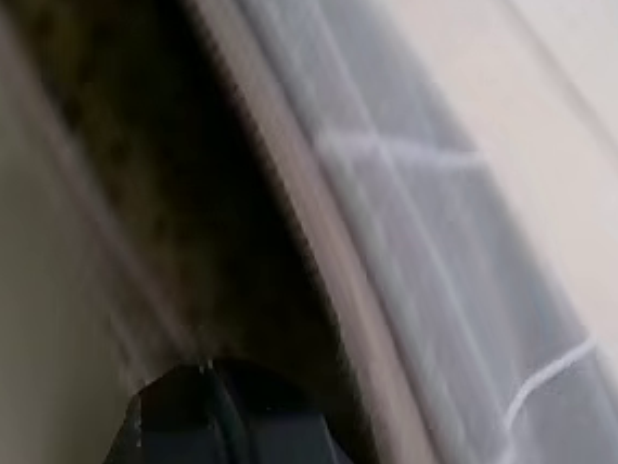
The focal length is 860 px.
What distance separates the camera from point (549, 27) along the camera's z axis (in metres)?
0.367

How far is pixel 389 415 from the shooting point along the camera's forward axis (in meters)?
0.081

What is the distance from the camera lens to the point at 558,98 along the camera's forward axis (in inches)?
13.11

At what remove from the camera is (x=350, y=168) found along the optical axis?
3.26 inches

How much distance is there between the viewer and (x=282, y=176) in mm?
82

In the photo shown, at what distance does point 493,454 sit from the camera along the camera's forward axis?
9.0cm

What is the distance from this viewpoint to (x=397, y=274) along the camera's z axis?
0.273 feet

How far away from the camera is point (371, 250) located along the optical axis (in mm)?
82

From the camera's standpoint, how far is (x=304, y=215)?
0.082 m
